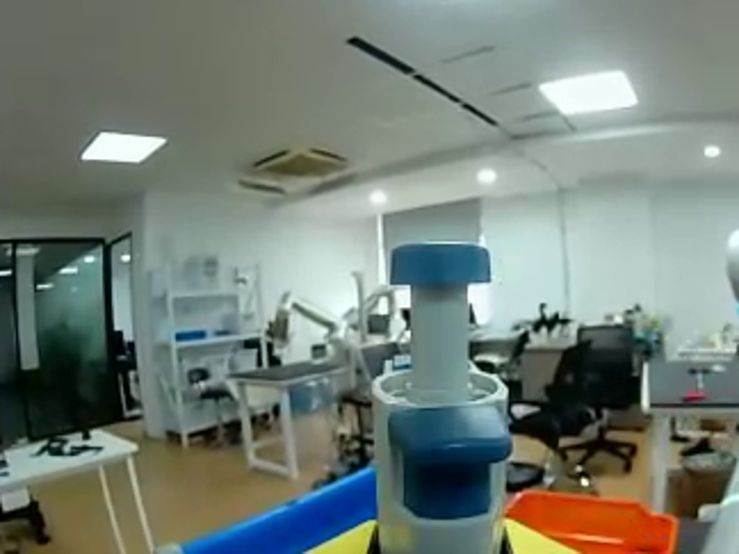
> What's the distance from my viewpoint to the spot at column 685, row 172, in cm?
435.7
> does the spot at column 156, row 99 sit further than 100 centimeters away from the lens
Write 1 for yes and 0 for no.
1
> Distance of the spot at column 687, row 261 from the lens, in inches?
171.6
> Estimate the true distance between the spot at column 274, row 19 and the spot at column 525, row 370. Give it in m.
3.436
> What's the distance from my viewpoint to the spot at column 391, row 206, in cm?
617.2
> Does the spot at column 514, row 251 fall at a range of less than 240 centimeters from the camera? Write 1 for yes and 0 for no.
0
